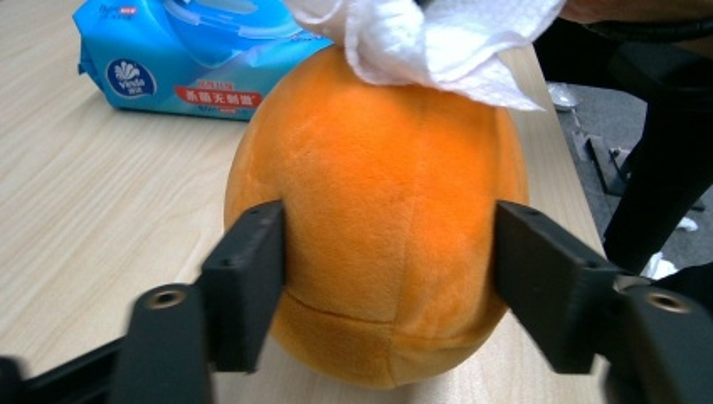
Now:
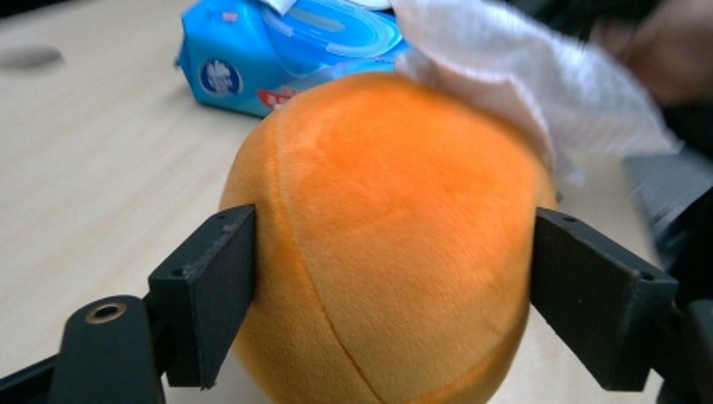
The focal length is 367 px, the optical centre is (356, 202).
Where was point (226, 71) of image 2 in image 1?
[135, 72]
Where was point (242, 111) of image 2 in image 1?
[164, 112]
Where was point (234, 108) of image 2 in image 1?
[154, 109]
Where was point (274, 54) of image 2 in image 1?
[183, 47]
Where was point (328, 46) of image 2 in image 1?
[240, 30]
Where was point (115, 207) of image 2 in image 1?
[34, 234]
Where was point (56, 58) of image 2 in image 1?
out of view
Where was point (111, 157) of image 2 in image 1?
[24, 181]
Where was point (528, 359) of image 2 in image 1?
hidden
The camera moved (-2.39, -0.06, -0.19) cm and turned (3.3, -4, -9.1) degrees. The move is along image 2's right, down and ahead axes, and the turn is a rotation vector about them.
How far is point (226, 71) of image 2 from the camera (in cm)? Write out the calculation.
Match in image 1: (135, 72)
Lens distortion: small
With the camera's turn undone = (135, 72) rotated by (-3.3, 4, 9.1) degrees = (193, 70)
Shift in x = 193 - 226 = -33 px
Pixels from centre = 193 - 356 = -163 px
Depth = (focal length * move right - pixels from centre * move ahead) / shift = (367 * (-2.39) - (-163) * (-0.19)) / (-33) = (-877.13 - 30.97) / (-33) = -908.1 / (-33) = 27.5 cm
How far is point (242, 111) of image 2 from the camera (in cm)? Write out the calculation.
Match in image 1: (164, 112)
Lens distortion: small
With the camera's turn undone = (164, 112) rotated by (-3.3, 4, 9.1) degrees = (212, 111)
Shift in x = 212 - 242 = -30 px
Pixels from centre = 212 - 356 = -144 px
Depth = (focal length * move right - pixels from centre * move ahead) / shift = (367 * (-2.39) - (-144) * (-0.19)) / (-30) = (-877.13 - 27.36) / (-30) = -904.49 / (-30) = 30.1 cm
